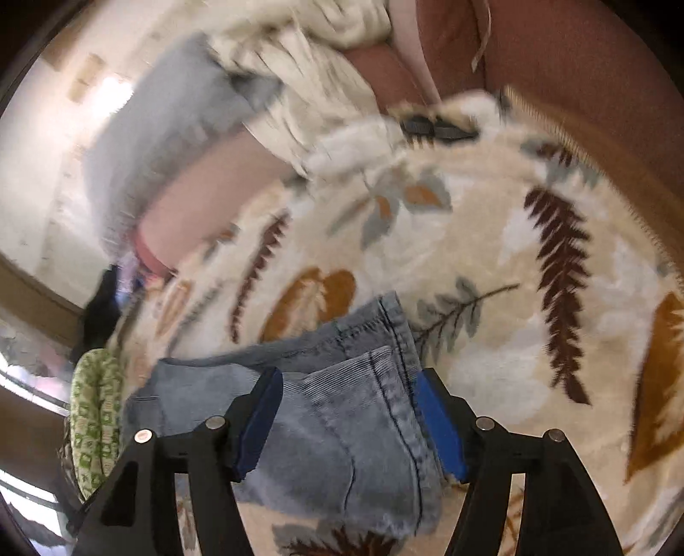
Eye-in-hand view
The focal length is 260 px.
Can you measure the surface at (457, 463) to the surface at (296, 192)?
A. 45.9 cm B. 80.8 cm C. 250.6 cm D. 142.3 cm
A. 45.9 cm
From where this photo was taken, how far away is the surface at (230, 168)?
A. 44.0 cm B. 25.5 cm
A. 44.0 cm
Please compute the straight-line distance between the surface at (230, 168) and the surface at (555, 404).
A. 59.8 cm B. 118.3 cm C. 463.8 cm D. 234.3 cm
A. 59.8 cm
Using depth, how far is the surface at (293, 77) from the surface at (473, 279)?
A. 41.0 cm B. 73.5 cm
A. 41.0 cm
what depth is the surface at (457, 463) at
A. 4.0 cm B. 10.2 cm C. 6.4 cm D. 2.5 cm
C. 6.4 cm
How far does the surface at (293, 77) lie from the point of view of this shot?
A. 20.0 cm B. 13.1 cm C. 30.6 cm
C. 30.6 cm
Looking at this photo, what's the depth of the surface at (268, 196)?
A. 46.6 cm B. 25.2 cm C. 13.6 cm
A. 46.6 cm
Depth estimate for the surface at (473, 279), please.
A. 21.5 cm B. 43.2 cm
A. 21.5 cm
